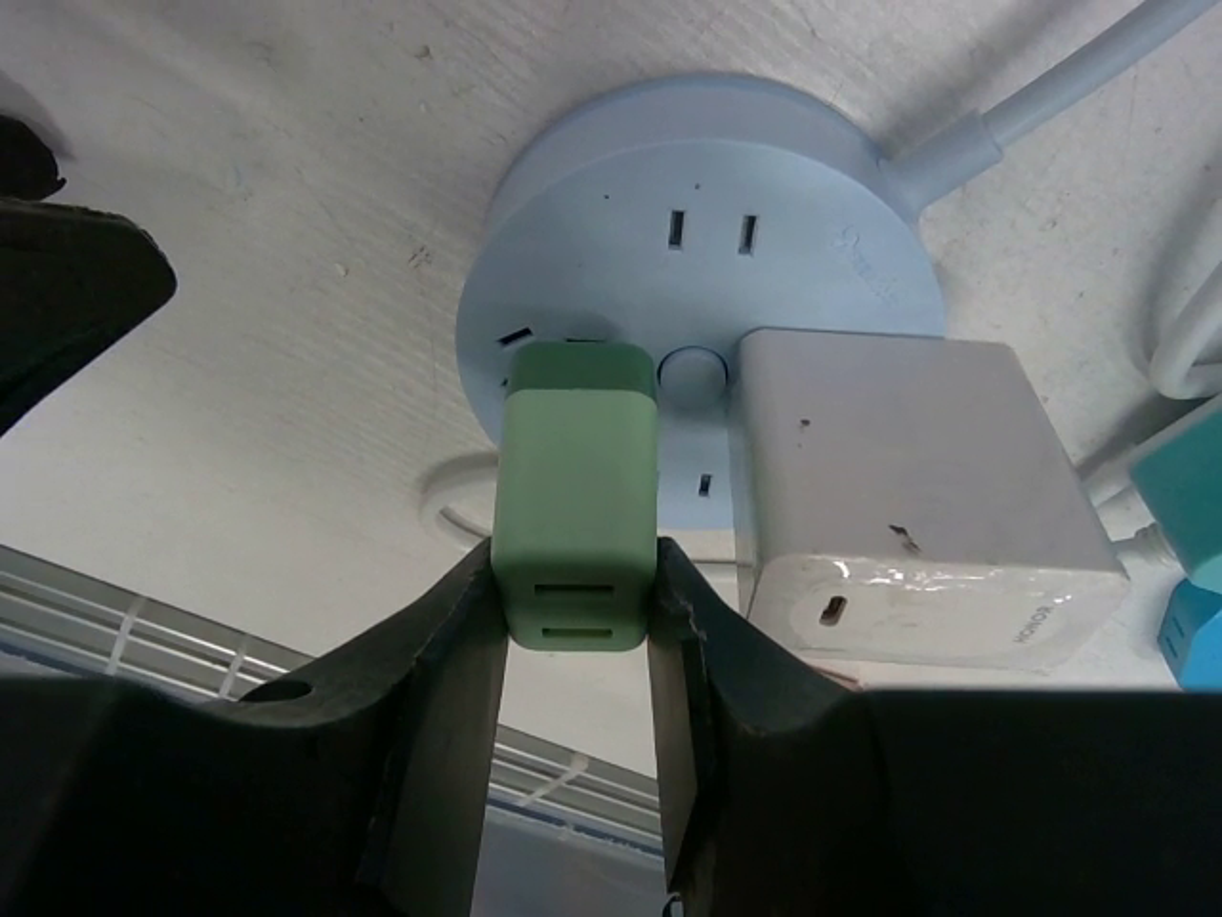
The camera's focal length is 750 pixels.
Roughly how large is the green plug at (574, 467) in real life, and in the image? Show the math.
Real span ≈ 5.5 cm
Opposite edges: (572, 650), (576, 343)
Span in the image = √((576 - 572)² + (650 - 343)²) = 307 px
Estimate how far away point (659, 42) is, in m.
0.135
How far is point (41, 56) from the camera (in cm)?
14.4
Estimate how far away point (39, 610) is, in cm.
30.1
